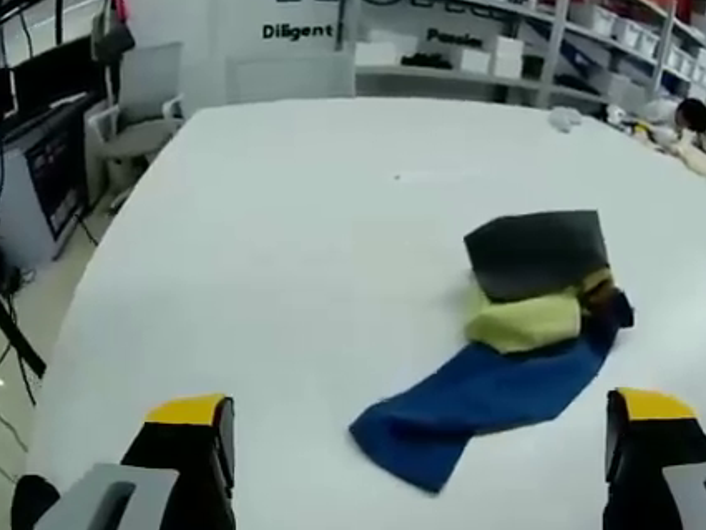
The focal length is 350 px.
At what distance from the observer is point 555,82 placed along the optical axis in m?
2.357

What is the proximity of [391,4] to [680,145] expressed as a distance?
2224 millimetres

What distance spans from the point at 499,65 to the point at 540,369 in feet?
8.264

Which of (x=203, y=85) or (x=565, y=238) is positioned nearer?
(x=565, y=238)

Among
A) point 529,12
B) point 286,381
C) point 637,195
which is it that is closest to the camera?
point 286,381

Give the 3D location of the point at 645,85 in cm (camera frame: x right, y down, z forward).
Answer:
(314.5, -198.6, 250.7)

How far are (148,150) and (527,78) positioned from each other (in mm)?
2635

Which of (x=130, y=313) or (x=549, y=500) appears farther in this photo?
(x=130, y=313)

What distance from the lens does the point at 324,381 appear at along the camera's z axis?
285 mm

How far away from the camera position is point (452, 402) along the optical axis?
10.10 inches

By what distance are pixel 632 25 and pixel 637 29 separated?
0.103m

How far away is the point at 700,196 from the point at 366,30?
6.995 ft

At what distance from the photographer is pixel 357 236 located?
443 millimetres

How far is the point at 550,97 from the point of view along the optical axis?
2.572 metres

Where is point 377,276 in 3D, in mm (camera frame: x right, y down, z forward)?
(27, 13, 387)

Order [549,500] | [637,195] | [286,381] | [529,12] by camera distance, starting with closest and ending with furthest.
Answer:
[549,500]
[286,381]
[637,195]
[529,12]

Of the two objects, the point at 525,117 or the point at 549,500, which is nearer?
the point at 549,500

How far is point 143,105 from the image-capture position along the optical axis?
1.729m

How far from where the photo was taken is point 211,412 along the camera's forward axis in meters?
0.097

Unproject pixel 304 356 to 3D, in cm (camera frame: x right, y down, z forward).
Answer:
(-4.4, 8.0, 30.5)

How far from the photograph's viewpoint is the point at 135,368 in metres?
0.281

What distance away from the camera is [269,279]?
1.250 feet

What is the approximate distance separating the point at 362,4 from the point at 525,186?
7.803 feet
